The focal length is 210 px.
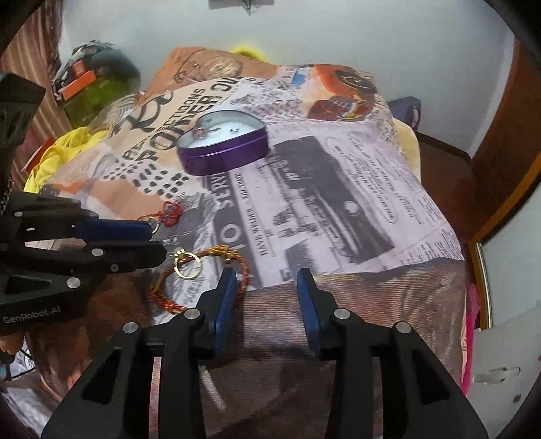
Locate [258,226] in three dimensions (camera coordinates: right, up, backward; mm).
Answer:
(-4, -2, -159)

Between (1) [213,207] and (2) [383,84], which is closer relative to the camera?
(1) [213,207]

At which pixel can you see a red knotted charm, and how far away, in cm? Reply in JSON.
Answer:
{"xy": [171, 211], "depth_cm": 17.6}

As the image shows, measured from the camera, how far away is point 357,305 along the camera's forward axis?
112 millimetres

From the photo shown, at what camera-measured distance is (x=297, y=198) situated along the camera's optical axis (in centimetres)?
17.6

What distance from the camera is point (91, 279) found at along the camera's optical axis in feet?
0.235

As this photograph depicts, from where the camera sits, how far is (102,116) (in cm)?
80.0

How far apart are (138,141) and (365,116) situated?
0.395 meters

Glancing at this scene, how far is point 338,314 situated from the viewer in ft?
0.247

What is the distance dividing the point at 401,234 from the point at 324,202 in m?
0.077

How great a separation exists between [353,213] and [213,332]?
143 millimetres

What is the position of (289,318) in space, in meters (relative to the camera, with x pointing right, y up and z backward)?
(0.015, -0.055, -0.111)

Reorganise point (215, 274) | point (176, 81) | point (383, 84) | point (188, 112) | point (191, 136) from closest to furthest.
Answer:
point (215, 274), point (191, 136), point (188, 112), point (176, 81), point (383, 84)

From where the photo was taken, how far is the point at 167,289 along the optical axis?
12.8 centimetres

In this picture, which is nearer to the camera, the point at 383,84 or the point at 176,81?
the point at 176,81

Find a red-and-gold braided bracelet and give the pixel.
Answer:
(199, 286)

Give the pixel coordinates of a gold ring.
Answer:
(187,265)

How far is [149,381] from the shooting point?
0.053 m

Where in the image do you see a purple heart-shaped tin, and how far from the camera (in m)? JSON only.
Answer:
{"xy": [225, 153], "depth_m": 0.198}

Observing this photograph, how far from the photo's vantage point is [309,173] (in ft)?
0.648

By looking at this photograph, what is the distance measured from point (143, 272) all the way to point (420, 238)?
238 millimetres
